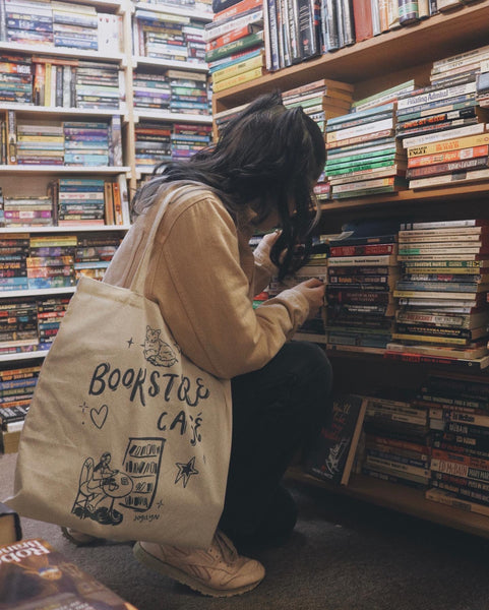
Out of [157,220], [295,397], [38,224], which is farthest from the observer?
[38,224]

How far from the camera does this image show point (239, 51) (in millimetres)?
1611

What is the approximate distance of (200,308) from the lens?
38.5 inches

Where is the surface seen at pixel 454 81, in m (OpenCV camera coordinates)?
(0.44, -0.46, 1.22)

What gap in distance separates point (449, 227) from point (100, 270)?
73.2 inches

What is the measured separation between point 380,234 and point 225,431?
66cm

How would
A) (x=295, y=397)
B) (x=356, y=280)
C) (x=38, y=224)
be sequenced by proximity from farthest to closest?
(x=38, y=224), (x=356, y=280), (x=295, y=397)

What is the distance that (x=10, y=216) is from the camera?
8.45 ft

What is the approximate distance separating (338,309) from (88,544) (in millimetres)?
792

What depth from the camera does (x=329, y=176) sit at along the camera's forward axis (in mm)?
1427

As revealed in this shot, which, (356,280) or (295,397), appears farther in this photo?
(356,280)

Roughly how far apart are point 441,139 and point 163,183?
599 millimetres

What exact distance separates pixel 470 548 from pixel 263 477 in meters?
0.50

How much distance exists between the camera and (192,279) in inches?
38.4

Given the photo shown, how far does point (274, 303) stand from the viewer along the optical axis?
3.85 ft

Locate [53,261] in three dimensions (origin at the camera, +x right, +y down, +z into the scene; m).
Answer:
(-0.86, -0.20, 2.66)

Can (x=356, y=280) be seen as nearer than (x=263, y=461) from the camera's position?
No

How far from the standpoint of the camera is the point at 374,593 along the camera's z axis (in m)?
1.10

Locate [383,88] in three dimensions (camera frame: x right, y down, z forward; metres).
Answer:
(0.37, -0.57, 1.57)

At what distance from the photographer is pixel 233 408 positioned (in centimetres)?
114

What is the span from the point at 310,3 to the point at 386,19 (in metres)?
0.23

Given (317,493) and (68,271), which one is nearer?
(317,493)

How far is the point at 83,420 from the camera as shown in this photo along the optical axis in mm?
889
